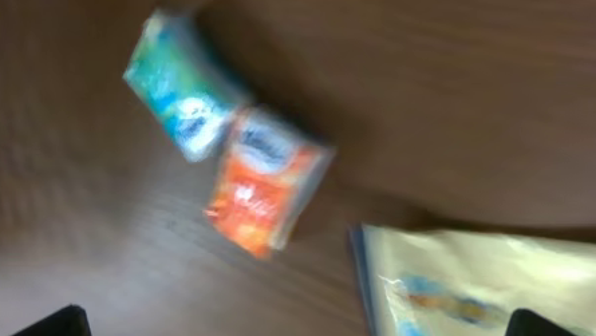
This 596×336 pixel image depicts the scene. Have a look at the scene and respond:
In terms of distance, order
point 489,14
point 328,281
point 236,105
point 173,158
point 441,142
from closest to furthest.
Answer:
point 489,14, point 441,142, point 236,105, point 328,281, point 173,158

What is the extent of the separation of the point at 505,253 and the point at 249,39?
186 mm

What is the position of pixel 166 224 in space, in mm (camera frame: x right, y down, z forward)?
(-99, 42, 326)

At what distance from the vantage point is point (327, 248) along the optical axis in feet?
0.89

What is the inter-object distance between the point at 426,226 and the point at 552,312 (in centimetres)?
7.1

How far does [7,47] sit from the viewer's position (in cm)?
36.8

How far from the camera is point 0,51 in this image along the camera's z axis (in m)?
0.37

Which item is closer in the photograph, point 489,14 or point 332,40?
point 489,14

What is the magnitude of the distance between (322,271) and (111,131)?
7.57 inches

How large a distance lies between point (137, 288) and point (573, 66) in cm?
33.5

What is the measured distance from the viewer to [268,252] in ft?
0.95

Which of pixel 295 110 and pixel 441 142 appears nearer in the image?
pixel 441 142

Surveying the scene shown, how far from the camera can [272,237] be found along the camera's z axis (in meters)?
0.26

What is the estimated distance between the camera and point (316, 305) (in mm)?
282

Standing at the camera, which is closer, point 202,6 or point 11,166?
point 202,6

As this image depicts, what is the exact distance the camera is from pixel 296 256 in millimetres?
281

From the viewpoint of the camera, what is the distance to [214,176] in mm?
298

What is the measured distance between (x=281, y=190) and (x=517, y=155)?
0.401 ft

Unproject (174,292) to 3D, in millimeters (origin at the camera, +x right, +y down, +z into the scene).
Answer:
(-96, 97, 337)

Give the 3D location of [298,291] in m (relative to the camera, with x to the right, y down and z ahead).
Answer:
(0.000, 0.081, 0.286)

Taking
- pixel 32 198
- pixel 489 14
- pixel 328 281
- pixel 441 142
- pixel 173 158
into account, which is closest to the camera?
pixel 489 14

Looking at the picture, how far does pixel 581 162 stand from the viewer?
0.662 ft

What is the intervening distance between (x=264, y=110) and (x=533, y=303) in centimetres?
17.9
